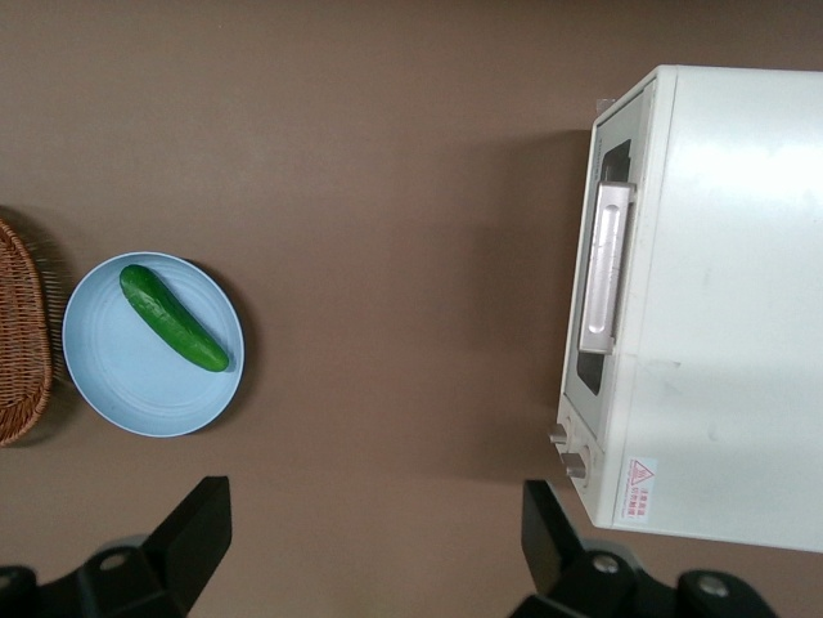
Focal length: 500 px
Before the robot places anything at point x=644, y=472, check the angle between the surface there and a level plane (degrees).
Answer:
1°
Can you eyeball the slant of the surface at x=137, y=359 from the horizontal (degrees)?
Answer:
1°
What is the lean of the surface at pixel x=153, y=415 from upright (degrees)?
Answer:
68°
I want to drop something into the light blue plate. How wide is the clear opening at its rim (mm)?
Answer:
208 mm
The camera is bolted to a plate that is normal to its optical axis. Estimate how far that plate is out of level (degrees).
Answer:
9°
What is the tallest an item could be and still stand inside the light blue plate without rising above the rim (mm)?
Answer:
18 mm
